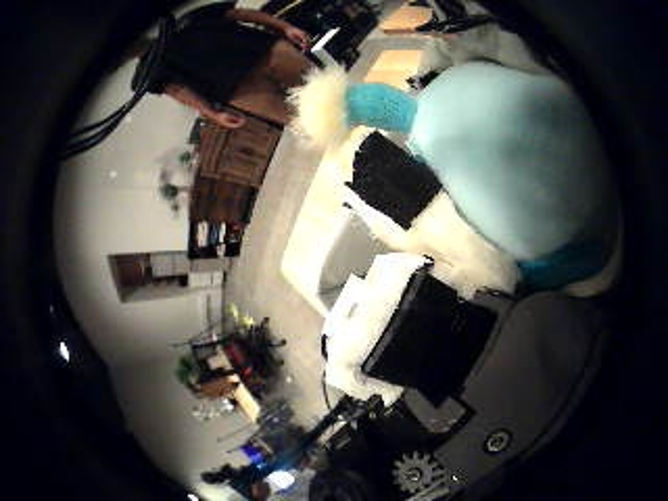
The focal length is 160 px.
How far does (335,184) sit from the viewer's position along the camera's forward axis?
342 mm

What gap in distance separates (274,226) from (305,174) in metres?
0.68

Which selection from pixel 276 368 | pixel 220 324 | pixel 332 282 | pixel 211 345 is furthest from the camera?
pixel 220 324

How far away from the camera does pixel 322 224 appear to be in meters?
0.36

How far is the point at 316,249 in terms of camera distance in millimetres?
375

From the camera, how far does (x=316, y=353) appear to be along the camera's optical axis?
1423 millimetres

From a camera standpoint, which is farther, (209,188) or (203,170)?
(209,188)

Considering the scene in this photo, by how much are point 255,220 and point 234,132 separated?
3.624 feet

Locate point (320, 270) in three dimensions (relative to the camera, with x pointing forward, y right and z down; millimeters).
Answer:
(167, -13, 26)

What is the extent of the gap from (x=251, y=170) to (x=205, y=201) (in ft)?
2.15

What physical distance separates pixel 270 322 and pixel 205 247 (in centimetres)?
142.3

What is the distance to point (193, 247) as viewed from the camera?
5.515 feet

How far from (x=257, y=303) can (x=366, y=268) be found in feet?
7.22

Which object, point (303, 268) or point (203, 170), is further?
point (203, 170)

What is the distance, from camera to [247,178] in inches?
64.31

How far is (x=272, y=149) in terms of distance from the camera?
1.67m

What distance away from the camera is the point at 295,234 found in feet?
1.37

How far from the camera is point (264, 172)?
175.3 cm

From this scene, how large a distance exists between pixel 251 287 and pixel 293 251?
6.706ft

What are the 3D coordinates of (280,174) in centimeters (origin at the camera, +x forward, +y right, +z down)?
(162.6, -57.8, -81.5)

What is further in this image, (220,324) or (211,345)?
(220,324)

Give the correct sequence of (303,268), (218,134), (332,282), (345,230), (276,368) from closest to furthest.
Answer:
(345,230)
(332,282)
(303,268)
(218,134)
(276,368)

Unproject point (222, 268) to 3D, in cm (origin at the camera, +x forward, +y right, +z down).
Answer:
(226.3, -182.2, 36.2)
